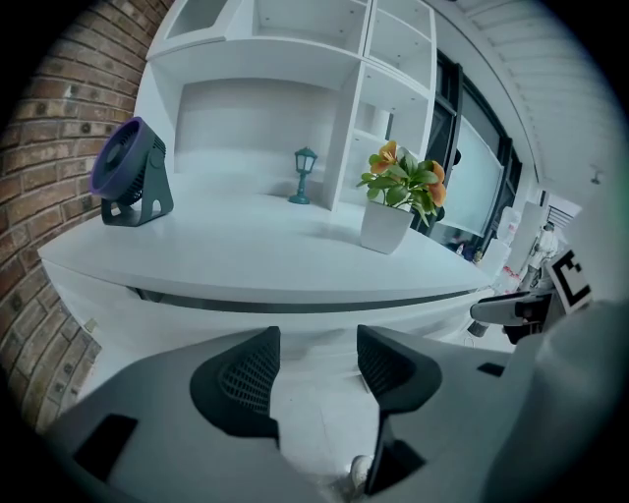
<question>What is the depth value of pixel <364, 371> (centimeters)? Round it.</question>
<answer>8 cm</answer>
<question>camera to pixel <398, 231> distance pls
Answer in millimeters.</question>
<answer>187 mm</answer>
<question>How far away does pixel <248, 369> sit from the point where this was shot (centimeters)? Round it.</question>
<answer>6 cm</answer>
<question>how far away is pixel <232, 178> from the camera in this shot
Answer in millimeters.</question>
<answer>569 mm</answer>
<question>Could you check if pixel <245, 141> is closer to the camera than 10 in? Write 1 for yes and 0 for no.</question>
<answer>0</answer>
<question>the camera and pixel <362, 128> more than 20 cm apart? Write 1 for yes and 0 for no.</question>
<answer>1</answer>
